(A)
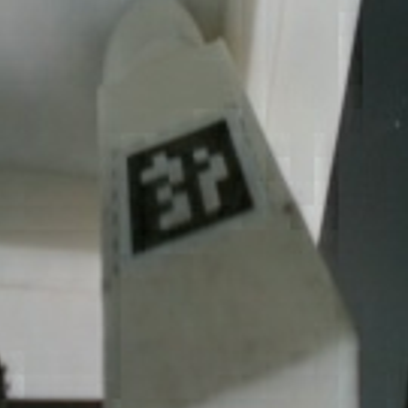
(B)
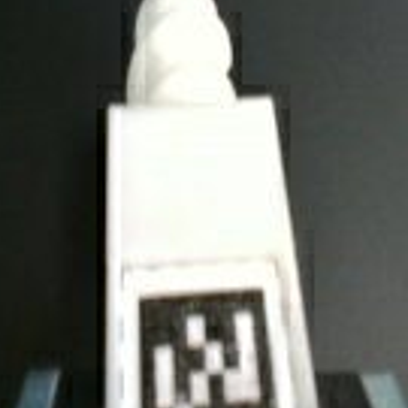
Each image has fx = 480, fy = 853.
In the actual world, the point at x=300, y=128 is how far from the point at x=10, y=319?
approximately 0.080 m

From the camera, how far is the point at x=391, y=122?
approximately 0.143 m

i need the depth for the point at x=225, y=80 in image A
approximately 0.105 m

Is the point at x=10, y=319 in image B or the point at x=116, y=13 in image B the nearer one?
the point at x=10, y=319 in image B

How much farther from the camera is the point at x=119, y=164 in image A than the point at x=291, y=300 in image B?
0.024 m

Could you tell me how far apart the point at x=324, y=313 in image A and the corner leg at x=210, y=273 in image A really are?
approximately 0.017 m

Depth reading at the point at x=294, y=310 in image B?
approximately 0.067 m

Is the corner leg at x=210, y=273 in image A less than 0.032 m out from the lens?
no

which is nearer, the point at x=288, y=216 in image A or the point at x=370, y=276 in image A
the point at x=288, y=216 in image A

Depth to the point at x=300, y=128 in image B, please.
approximately 0.134 m

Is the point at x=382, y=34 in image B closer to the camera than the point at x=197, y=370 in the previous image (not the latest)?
no

